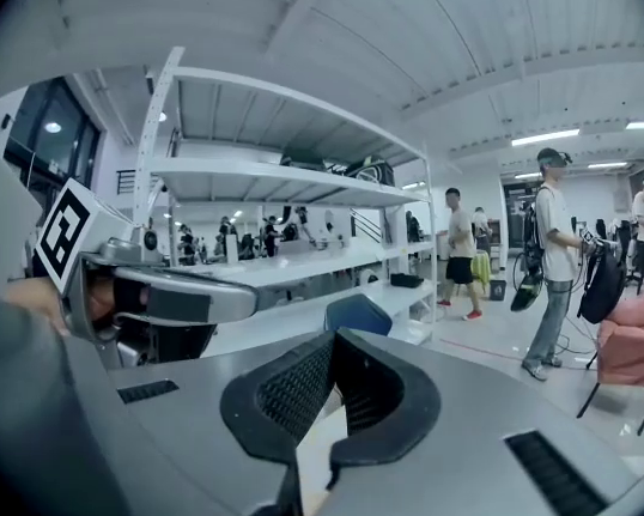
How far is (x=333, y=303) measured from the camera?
908mm

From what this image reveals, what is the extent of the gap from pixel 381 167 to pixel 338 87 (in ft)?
4.59

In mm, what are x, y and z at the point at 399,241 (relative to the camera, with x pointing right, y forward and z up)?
(869, 1916, 182)

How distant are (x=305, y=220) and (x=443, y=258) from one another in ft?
15.69

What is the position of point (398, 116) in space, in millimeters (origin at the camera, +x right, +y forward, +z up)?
(1084, 2031, 2044)

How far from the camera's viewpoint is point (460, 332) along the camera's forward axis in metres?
1.70

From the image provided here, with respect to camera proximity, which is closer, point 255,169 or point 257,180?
point 255,169

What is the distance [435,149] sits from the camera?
2918mm

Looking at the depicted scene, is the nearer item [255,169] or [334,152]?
[255,169]

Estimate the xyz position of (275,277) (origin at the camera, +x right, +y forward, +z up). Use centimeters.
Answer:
(-18.4, 71.6, -7.8)

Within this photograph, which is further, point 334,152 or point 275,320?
point 334,152

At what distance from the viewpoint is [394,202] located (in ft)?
5.39

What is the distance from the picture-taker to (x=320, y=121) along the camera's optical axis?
0.94 metres

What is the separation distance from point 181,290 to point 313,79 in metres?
2.27

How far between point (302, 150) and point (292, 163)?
0.438 ft

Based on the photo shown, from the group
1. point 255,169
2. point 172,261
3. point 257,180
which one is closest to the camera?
point 255,169

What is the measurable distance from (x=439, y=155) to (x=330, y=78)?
2.97m

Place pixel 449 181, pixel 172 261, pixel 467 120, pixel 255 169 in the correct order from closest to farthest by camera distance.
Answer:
pixel 255 169
pixel 172 261
pixel 467 120
pixel 449 181

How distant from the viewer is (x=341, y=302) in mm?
934

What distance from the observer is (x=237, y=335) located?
933 mm

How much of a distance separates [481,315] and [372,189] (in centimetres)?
237.3

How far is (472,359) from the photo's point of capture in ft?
4.09

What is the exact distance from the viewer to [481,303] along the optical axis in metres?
2.17
